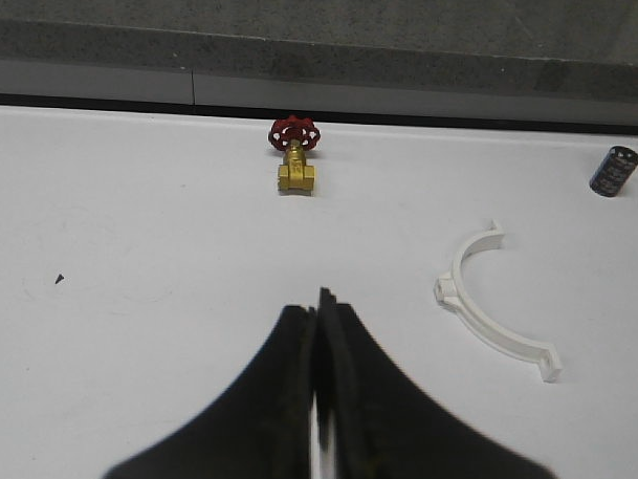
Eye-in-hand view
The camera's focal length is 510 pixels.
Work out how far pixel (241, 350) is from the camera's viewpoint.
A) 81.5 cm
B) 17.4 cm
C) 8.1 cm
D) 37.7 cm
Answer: D
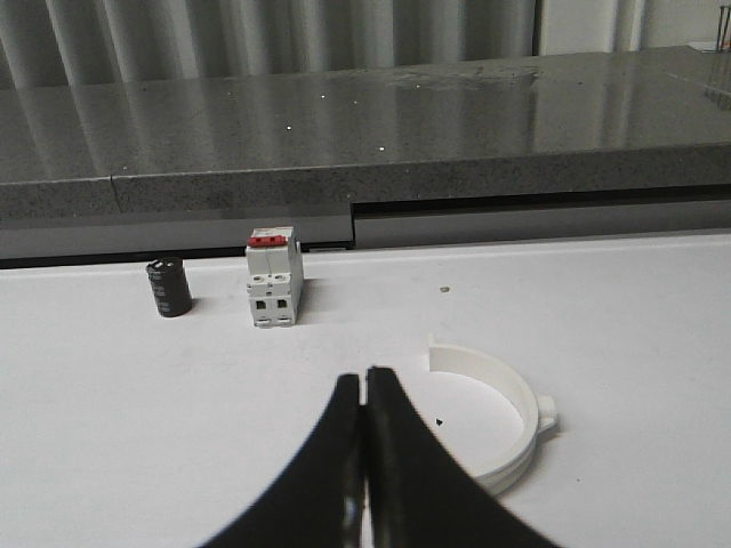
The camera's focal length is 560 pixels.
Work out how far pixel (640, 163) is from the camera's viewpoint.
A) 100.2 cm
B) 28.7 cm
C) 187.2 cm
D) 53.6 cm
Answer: D
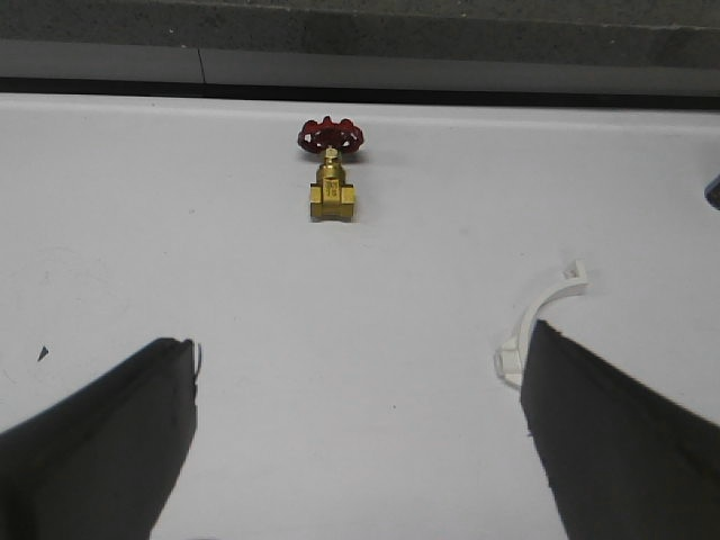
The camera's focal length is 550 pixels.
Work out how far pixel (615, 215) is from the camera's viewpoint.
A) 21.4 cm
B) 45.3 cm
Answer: B
